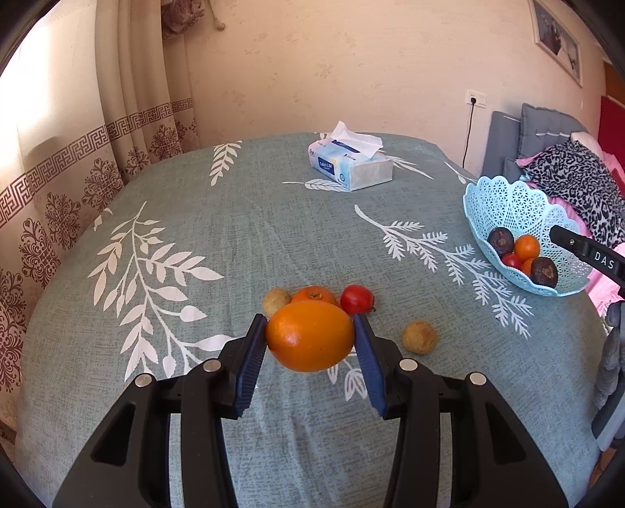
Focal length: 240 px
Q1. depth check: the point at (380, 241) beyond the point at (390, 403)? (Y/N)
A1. Y

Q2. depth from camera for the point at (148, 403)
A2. ~5.2 centimetres

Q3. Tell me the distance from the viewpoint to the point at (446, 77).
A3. ~86.1 centimetres

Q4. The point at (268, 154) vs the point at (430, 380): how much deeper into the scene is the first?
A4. ~37.8 centimetres

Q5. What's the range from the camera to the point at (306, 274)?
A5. ~23.7 centimetres

